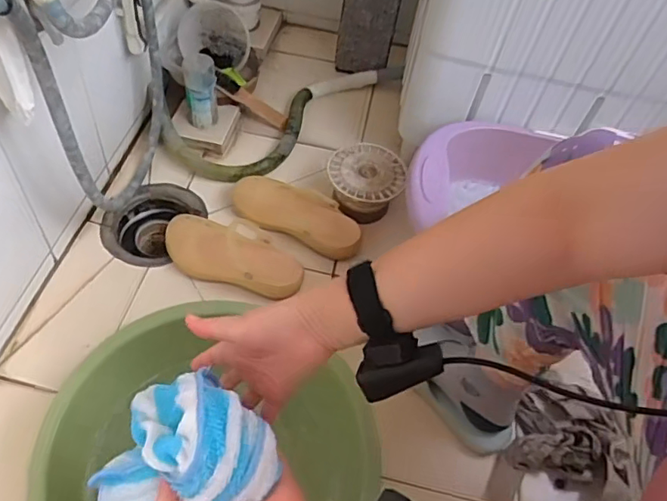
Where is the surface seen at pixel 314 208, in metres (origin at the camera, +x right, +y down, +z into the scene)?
(-0.035, -0.077, 0.969)

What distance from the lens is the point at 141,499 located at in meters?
0.412

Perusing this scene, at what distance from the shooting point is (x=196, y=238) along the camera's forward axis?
86.6 cm

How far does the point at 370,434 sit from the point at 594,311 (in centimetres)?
32.5

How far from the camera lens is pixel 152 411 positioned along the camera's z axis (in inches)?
16.78

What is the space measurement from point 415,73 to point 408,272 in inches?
22.87

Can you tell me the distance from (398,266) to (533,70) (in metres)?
0.586

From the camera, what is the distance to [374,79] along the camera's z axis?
4.147 ft

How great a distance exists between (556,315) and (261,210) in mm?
564

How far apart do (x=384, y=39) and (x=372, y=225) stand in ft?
1.651

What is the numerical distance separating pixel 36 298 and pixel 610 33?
3.144ft

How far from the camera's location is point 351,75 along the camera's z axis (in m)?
1.261

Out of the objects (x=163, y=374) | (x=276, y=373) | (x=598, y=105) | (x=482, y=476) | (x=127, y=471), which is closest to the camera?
(x=127, y=471)

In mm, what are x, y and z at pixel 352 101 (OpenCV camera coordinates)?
(41, -347, 1243)

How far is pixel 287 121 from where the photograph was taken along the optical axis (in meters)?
1.123

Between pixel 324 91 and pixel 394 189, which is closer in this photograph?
pixel 394 189

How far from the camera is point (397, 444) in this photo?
777 mm

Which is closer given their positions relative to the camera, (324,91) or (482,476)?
(482,476)

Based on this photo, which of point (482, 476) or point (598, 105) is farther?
point (598, 105)

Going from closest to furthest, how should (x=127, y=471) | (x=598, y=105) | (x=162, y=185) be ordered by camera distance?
(x=127, y=471) → (x=598, y=105) → (x=162, y=185)

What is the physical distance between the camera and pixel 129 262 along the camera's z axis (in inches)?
35.57

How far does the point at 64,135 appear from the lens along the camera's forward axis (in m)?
0.663

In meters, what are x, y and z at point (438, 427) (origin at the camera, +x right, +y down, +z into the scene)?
(0.143, 0.242, 0.777)
